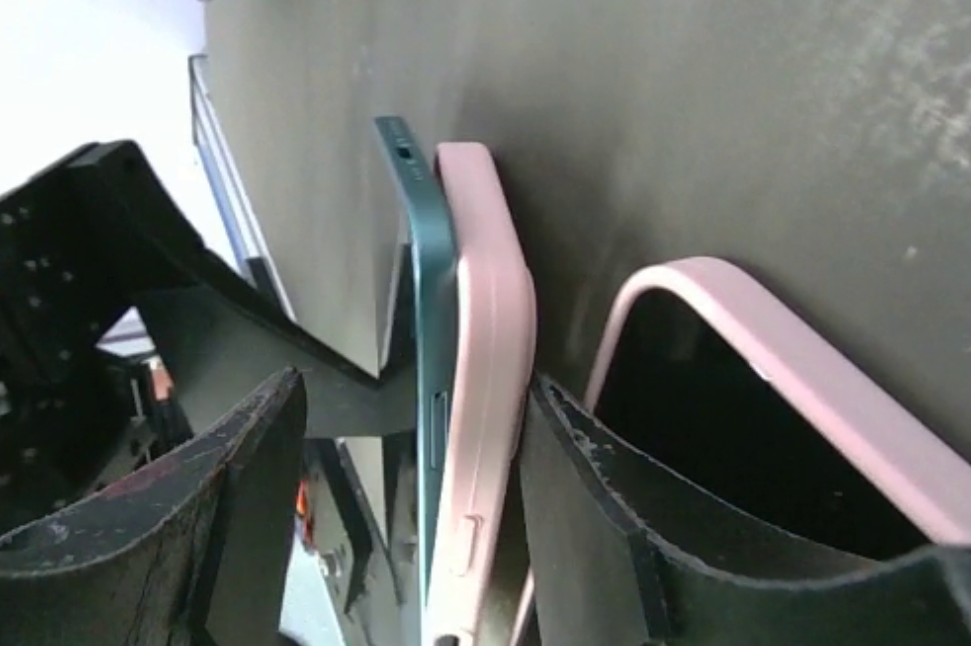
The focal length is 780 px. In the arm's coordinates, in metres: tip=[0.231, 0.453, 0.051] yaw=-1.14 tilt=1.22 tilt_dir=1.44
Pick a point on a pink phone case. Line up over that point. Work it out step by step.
Pink phone case: pixel (952, 502)
Spot straight below the gripper: (569, 355)
Error right in the image ≈ 0.083 m
Error up in the image ≈ 0.021 m (measured parallel to the ground, though from here the point appears below the landing spot)
Image right, in the arm's axes = (cos(yaw), sin(yaw)) = (cos(-1.14), sin(-1.14)) = (0.418, -0.909)
Image up, in the arm's axes = (-sin(yaw), cos(yaw)) = (0.909, 0.418)
Move = error right * image right + error up * image up = 0.083 * (0.418, -0.909) + 0.021 * (0.909, 0.418) = (0.054, -0.067) m
New position = tip + move = (0.231, 0.453) + (0.054, -0.067) = (0.285, 0.386) m
Length of the move = sqrt(0.054^2 + (-0.067)^2) = 0.086 m
Lined up before moving (within 0.02 m)? 0.086 >= 0.02, so no
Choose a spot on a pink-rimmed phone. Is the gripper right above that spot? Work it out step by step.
Pink-rimmed phone: pixel (495, 283)
Spot straight below the gripper: (569, 355)
Error right in the image ≈ 0.017 m (measured parallel to the ground, though from here the point appears left of the landing spot)
Error up in the image ≈ 0.026 m
Image right, in the arm's axes = (cos(yaw), sin(yaw)) = (cos(-1.14), sin(-1.14)) = (0.418, -0.909)
Image up, in the arm's axes = (-sin(yaw), cos(yaw)) = (0.909, 0.418)
Move = error right * image right + error up * image up = 0.017 * (0.418, -0.909) + 0.026 * (0.909, 0.418) = (0.031, -0.005) m
New position = tip + move = (0.231, 0.453) + (0.031, -0.005) = (0.262, 0.448) m
Length of the move = sqrt(0.031^2 + (-0.005)^2) = 0.031 m
Lined up (within 0.02 m)? 0.031 >= 0.02, so no
